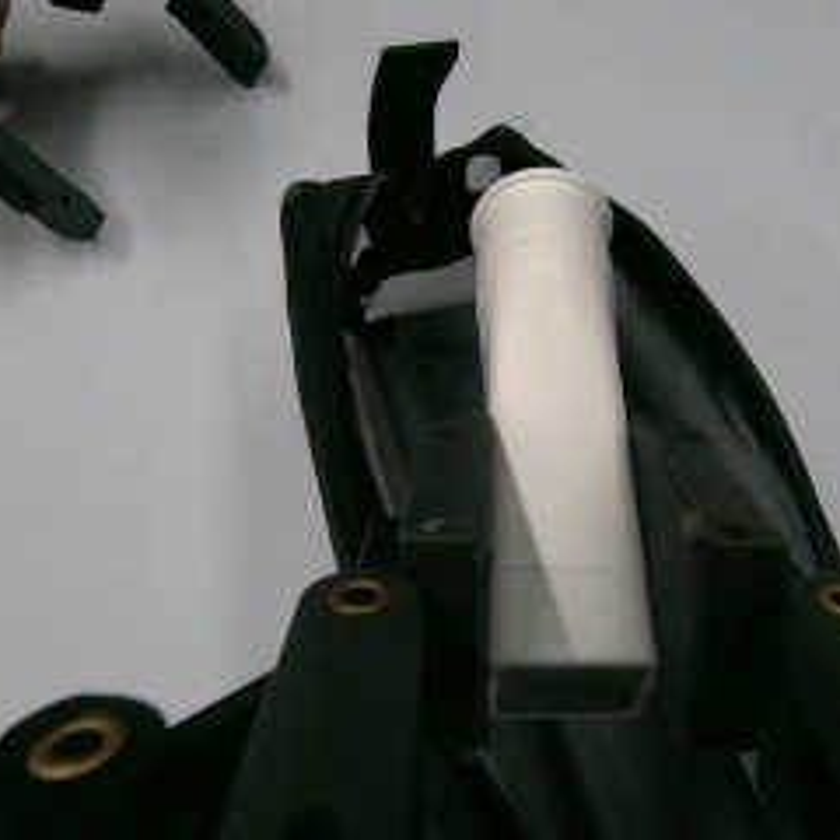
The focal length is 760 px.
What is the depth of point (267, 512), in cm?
20.4
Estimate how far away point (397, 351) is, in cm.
22.9
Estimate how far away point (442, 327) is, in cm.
23.3
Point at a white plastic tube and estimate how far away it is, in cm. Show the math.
Location: (551, 400)
Edge pixels: (494, 444), (626, 438)
Apparent size = √((626 - 494)² + (444 - 438)²) = 132 px
Actual size ≈ 1.7 cm
Distance from the camera = focal length · actual size / apparent size = 760 · 1.7 / 132 = 9.8 cm
